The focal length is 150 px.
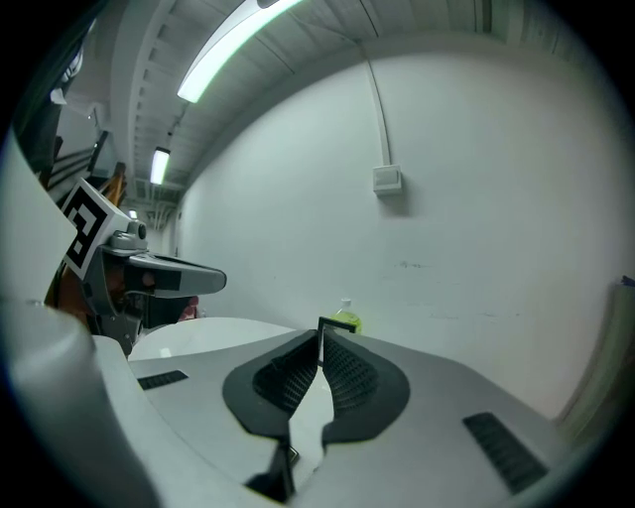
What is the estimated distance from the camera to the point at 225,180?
1135 mm

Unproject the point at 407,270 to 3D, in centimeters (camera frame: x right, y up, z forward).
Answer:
(26.0, -4.2, 43.2)

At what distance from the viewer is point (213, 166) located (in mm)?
1394

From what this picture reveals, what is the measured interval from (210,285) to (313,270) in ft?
1.56

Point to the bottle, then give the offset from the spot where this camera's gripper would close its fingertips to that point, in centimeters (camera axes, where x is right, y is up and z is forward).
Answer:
[344, 320], offset (6.9, -13.4, 31.0)

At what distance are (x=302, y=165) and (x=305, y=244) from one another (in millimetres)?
394

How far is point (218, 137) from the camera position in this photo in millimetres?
1472

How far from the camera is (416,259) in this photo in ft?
1.37

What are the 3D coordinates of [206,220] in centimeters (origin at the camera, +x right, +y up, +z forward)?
(-122.8, 38.1, 133.9)

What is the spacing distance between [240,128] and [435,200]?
5.756 ft

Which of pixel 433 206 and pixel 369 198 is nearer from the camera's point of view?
pixel 433 206

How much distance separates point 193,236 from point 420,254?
2.35 m

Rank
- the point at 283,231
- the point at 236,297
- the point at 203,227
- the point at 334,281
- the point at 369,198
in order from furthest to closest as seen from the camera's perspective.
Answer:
the point at 203,227 → the point at 236,297 → the point at 283,231 → the point at 334,281 → the point at 369,198

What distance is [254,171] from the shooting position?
2.889 feet

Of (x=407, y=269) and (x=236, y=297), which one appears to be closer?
(x=407, y=269)

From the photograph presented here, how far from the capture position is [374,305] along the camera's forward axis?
480 millimetres

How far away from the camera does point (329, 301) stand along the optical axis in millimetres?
568

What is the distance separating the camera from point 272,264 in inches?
29.30
